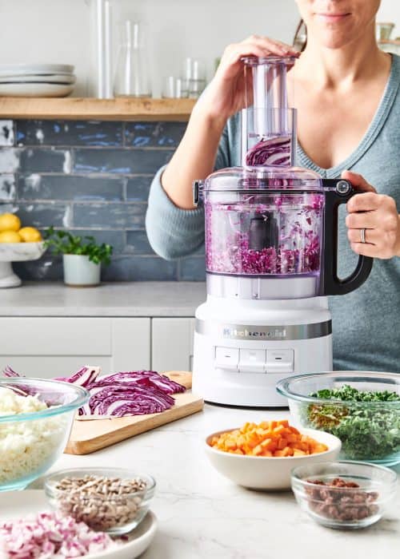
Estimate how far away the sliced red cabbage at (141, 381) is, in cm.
146.9
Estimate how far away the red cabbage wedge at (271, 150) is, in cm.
148.5
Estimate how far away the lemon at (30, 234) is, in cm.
317.2
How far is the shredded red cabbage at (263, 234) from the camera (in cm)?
145.1
